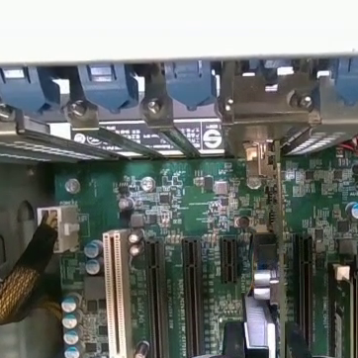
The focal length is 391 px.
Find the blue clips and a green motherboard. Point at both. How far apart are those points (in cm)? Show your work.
Blue clips: at (189, 77), depth ≈ 9.1 cm
Green motherboard: at (204, 211), depth ≈ 21.6 cm
Difference in the image plane ≈ 3.1 cm
Depth difference = 21.6 - 9.1 = 12.5 cm
Straight-line distance = sqrt(difference in the image plane^2 + depth difference^2) = sqrt(3.1^2 + 12.5^2) = 12.9 cm
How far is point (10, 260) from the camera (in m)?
0.18
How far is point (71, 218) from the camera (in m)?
0.21
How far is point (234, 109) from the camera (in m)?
0.10
